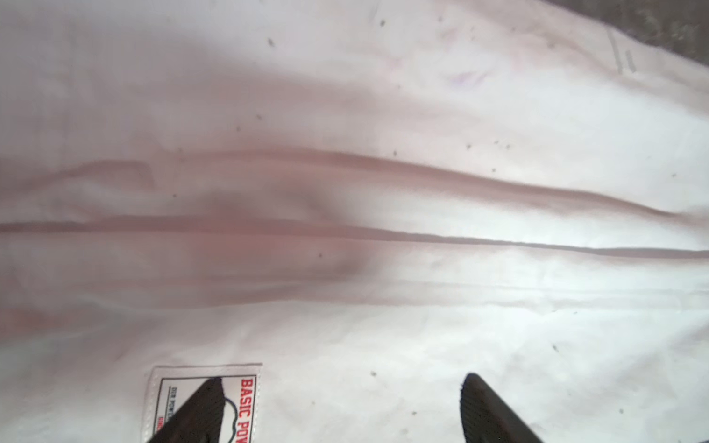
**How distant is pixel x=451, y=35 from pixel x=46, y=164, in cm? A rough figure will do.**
Approximately 18 centimetres.

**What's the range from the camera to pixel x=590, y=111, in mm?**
Depth: 184 millimetres.

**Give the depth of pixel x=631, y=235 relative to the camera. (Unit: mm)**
The camera is 192 millimetres from pixel x=631, y=235.

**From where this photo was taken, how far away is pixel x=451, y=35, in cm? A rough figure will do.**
The depth is 16 centimetres.

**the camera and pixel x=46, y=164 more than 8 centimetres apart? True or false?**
True

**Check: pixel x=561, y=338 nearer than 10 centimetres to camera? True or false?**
False

